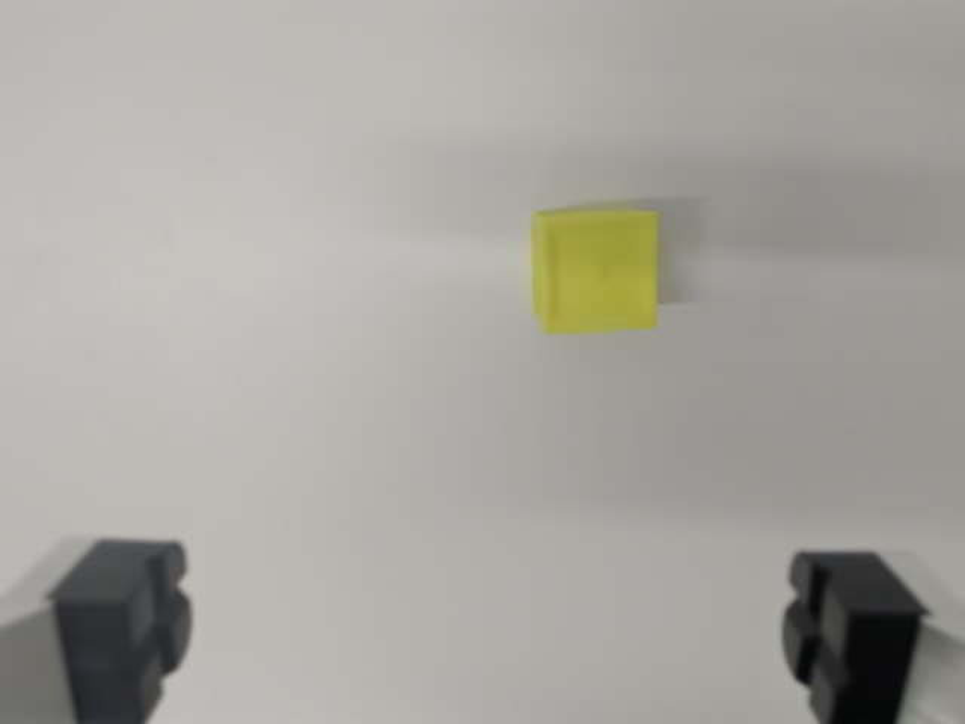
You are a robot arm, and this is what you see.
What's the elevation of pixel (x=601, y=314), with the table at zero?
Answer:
It's 53 millimetres up.
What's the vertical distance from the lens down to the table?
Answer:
It's 408 millimetres up.
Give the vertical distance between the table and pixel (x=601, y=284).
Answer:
Its height is 51 millimetres.
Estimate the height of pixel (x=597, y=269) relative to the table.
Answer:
Its height is 51 millimetres.
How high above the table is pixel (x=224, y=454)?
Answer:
It's 0 millimetres up.
